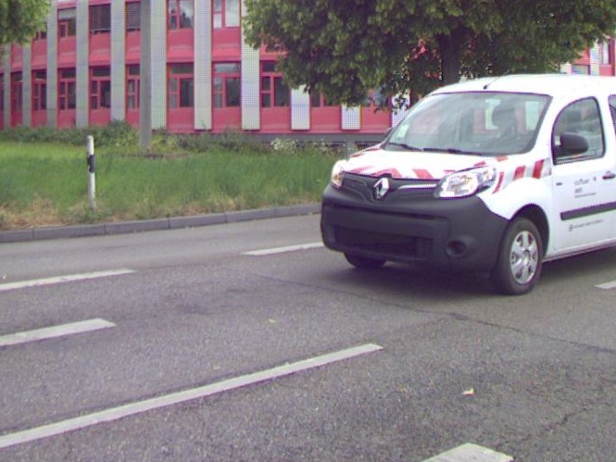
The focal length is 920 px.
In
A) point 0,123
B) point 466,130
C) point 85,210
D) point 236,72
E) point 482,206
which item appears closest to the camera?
point 482,206

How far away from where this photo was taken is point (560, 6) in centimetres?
2214

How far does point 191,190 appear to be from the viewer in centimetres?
1377

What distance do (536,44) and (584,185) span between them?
517 inches

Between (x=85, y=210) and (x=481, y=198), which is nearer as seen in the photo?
(x=481, y=198)

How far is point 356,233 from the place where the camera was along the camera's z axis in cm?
823

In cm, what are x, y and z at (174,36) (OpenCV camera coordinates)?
(-585, -823, 3982)

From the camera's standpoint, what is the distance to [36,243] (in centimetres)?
1083

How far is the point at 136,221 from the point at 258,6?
364 inches

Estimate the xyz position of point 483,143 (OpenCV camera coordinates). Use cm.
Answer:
(182, -90, 1000)

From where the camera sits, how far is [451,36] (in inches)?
821

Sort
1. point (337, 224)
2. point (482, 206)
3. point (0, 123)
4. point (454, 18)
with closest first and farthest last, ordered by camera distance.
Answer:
point (482, 206)
point (337, 224)
point (454, 18)
point (0, 123)

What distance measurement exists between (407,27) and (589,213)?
11.9 metres

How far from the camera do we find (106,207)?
12.5 meters

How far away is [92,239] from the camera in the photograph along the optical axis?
36.6 feet

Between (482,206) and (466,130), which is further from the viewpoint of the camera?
(466,130)

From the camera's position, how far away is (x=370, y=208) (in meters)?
8.01

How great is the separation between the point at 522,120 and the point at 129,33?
32755 mm

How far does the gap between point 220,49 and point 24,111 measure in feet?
38.4

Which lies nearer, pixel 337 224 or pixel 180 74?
pixel 337 224

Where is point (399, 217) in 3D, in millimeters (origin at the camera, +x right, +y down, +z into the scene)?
(739, -123, 7790)

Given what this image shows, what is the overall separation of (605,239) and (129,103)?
3431 cm

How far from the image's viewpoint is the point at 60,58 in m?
42.5
